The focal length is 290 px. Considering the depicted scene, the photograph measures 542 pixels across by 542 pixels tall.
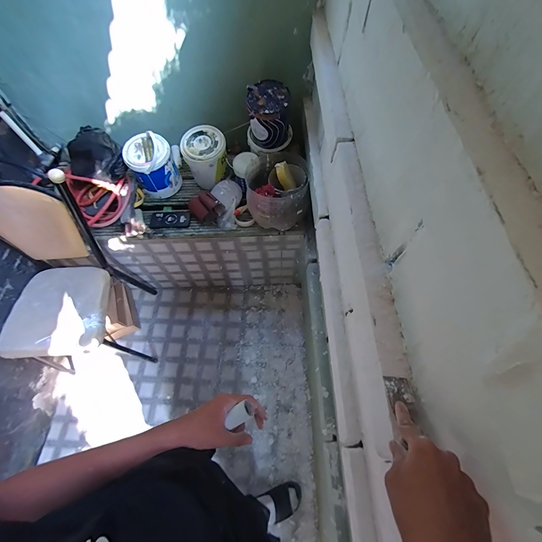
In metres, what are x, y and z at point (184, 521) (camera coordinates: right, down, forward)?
(-0.108, 0.312, 0.356)

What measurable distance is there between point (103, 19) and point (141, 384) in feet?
4.806

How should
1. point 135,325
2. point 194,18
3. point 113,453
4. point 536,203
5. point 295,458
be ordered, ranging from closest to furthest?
point 536,203
point 113,453
point 194,18
point 295,458
point 135,325

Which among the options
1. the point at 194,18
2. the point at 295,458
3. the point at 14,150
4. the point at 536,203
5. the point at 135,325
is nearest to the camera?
the point at 536,203

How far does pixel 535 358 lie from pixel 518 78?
21.8 centimetres

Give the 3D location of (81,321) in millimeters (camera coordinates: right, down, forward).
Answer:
(-691, 183, 1040)

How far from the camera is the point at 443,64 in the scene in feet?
0.971

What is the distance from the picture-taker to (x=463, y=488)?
0.263 m

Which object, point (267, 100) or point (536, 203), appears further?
point (267, 100)

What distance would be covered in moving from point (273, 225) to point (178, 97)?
0.645 metres

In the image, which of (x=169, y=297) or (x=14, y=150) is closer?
(x=14, y=150)

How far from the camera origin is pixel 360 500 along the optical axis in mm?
602

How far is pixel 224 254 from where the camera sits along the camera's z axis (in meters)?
1.335

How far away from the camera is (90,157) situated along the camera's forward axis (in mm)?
1143

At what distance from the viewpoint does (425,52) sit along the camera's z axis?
1.005 feet

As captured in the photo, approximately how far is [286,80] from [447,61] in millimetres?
959

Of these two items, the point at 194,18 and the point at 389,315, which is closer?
the point at 389,315

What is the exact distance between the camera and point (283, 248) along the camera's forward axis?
1.307 m

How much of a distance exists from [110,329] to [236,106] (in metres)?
1.188

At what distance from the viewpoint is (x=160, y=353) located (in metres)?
1.486

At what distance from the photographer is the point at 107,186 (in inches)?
47.44

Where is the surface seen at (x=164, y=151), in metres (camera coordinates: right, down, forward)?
(-0.428, -0.479, 1.147)

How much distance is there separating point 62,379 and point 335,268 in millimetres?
1421
